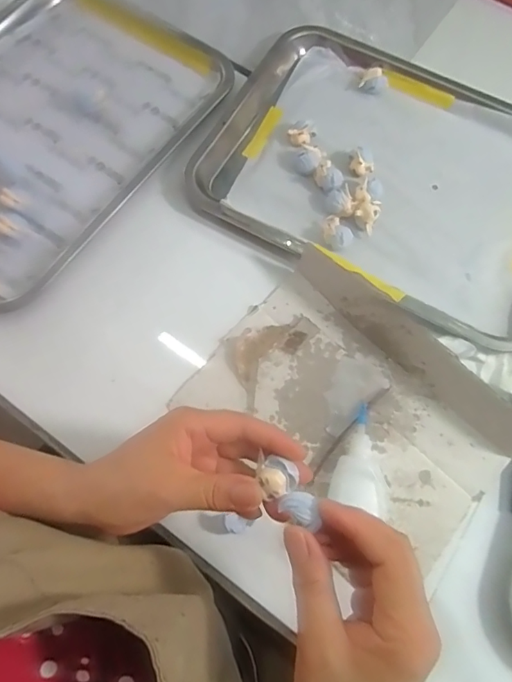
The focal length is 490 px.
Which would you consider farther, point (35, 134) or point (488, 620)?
point (35, 134)

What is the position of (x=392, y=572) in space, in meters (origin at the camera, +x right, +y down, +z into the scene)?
(0.067, 0.111, 0.245)

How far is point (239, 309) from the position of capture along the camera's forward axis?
1.423 feet

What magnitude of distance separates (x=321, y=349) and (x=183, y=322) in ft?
0.401

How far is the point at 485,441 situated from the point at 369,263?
7.08 inches

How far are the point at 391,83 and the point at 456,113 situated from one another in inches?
3.02

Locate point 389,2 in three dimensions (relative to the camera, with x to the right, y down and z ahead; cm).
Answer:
(16.1, -40.9, 55.2)

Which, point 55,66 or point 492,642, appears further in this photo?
point 55,66

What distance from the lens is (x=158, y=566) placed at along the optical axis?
1.040 ft

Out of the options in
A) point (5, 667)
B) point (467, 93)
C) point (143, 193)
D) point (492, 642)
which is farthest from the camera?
point (467, 93)

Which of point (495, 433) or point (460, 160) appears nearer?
point (495, 433)

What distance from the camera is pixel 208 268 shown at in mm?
444

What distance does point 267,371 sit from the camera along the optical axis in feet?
1.356

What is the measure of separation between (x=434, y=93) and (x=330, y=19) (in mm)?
159

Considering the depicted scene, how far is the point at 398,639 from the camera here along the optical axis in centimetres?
23.7

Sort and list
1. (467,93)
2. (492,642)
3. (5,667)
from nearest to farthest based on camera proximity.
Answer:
(5,667) < (492,642) < (467,93)

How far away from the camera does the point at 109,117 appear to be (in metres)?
0.489

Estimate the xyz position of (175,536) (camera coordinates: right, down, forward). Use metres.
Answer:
(-0.060, 0.146, 0.384)

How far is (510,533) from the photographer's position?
382 millimetres

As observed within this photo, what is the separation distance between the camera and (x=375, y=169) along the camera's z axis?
0.473 meters

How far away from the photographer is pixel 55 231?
0.456 meters

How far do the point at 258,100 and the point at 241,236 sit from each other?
0.158 metres

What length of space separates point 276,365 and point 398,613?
0.213 meters
